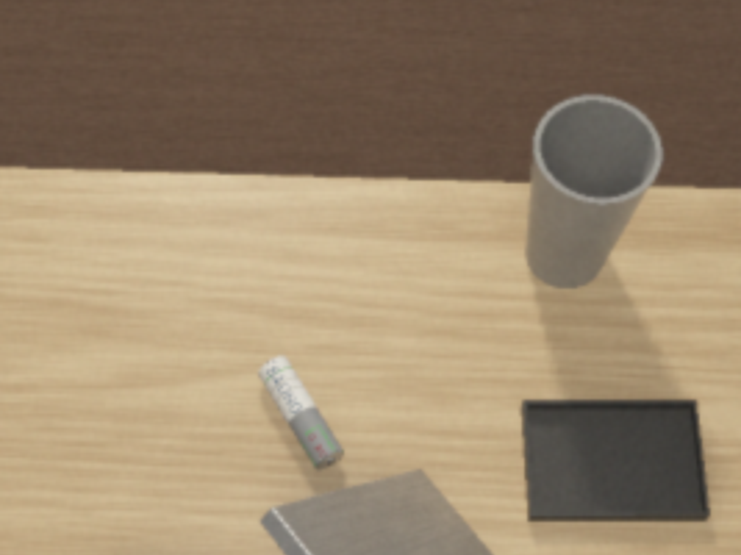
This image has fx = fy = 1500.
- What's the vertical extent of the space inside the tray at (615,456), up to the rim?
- ~0.008 m
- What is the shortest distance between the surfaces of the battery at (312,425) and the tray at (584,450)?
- ~0.099 m
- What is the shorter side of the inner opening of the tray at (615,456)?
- ~0.064 m
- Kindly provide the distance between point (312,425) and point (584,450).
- ~0.150 m
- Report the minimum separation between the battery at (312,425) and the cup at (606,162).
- ~0.152 m
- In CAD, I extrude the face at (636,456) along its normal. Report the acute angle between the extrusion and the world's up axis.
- ~0°
